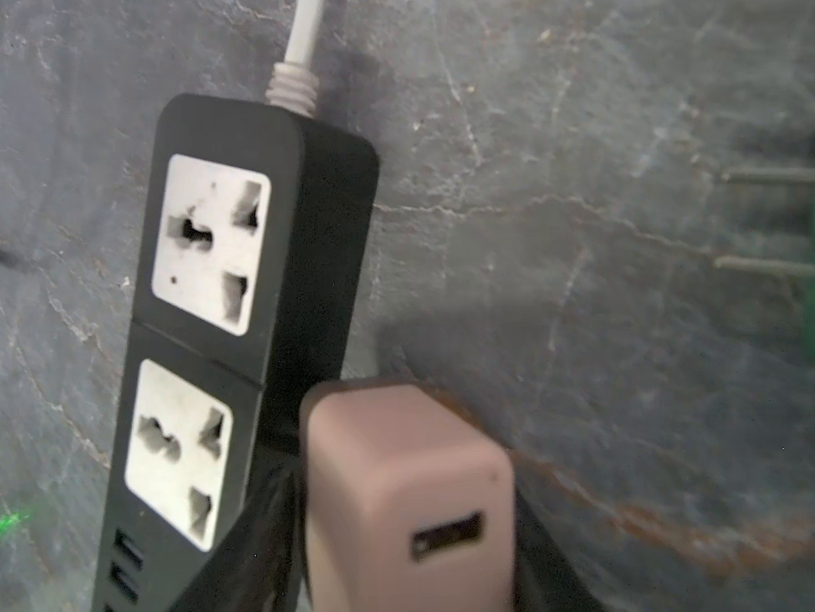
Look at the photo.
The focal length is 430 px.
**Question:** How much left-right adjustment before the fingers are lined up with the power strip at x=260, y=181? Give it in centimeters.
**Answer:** 2.5 centimeters left

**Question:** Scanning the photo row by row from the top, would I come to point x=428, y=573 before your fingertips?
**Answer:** No

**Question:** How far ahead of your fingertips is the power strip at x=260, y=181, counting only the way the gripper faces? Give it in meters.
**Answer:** Approximately 0.029 meters

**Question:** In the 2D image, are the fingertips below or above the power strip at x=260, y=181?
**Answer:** Below

